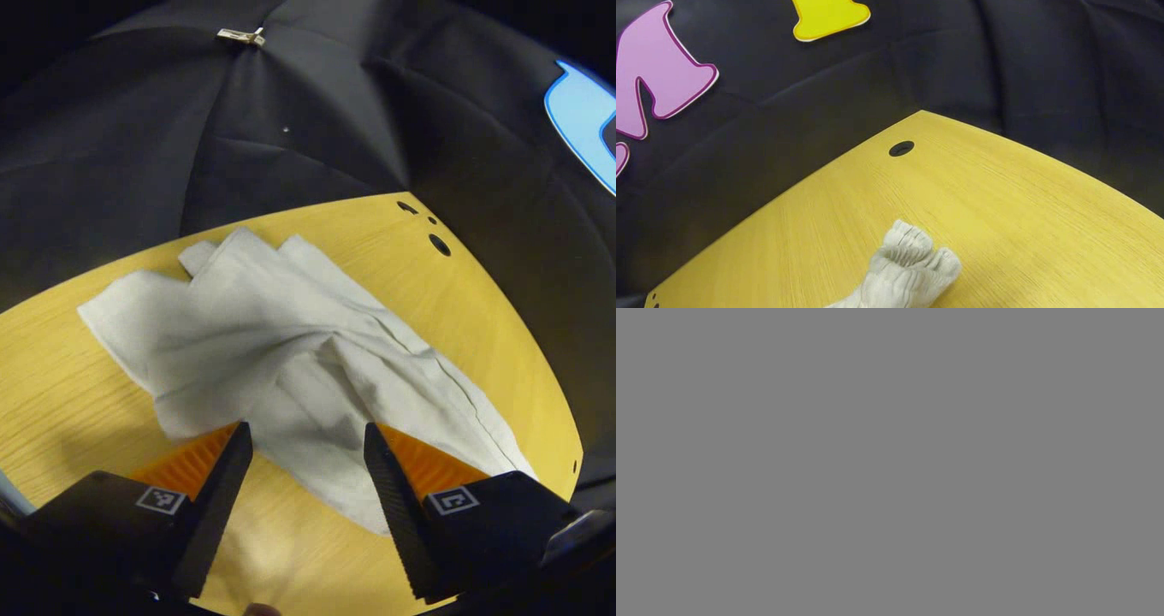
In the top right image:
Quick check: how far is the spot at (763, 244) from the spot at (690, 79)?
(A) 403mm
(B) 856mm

A

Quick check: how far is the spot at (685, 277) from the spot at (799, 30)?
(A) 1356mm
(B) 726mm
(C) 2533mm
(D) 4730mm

B

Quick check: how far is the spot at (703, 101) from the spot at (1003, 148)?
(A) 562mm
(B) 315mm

A

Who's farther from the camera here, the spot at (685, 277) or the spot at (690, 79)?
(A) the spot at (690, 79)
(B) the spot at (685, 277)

B

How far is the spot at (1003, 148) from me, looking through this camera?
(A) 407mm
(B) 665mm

A

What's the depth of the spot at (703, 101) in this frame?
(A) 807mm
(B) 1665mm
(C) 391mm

C

